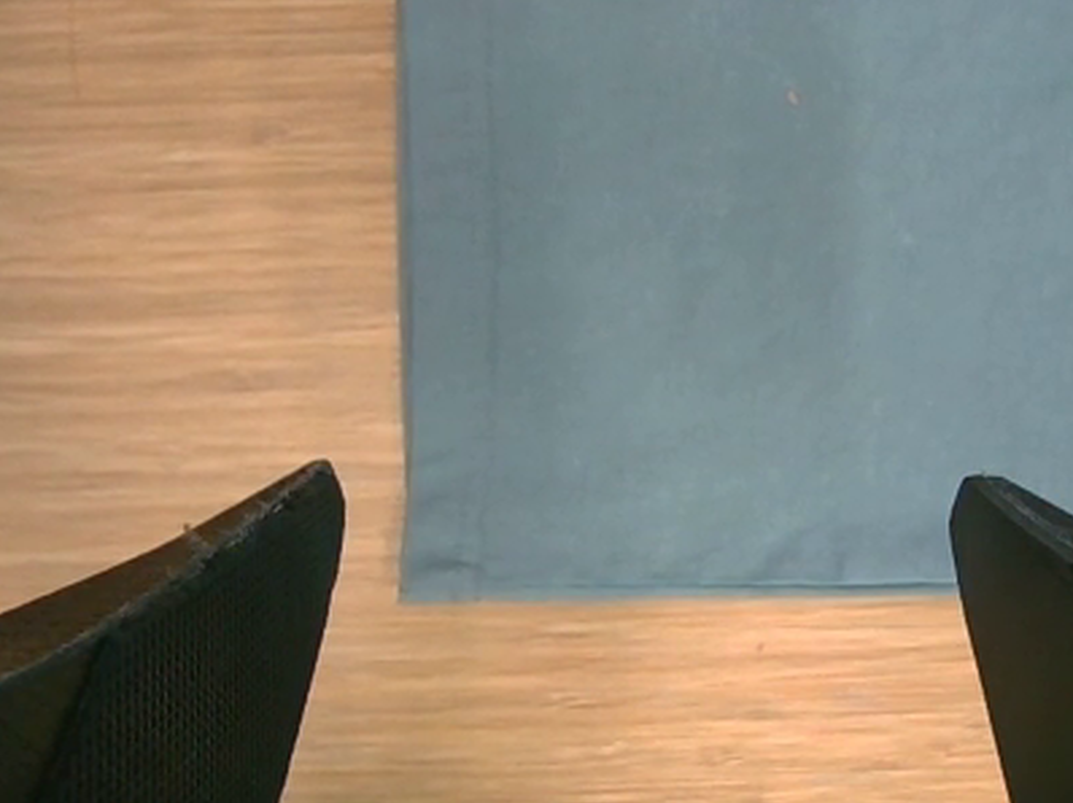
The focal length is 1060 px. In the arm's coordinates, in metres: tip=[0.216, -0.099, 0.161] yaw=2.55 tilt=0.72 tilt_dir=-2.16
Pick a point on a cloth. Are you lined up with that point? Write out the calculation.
Cloth: at (920, 101)
Where the gripper would land if lowered straight down: (662, 347)
Gap right in the picture ≈ 0.070 m
Gap up in the picture ≈ 0.068 m
Picture right, in the arm's axes = (cos(yaw), sin(yaw)) = (cos(2.55), sin(2.55)) = (-0.830, 0.558)
Picture up, in the arm's axes = (-sin(yaw), cos(yaw)) = (-0.558, -0.830)
Move = gap right * picture right + gap up * picture up = 0.070 * (-0.830, 0.558) + 0.068 * (-0.558, -0.830) = (-0.096, -0.017) m
New position = tip + move = (0.216, -0.099) + (-0.096, -0.017) = (0.120, -0.116) m
Distance to move = sqrt((-0.096)^2 + (-0.017)^2) = 0.097 m
Lined up (within 0.02 m)? 0.097 >= 0.02, so no
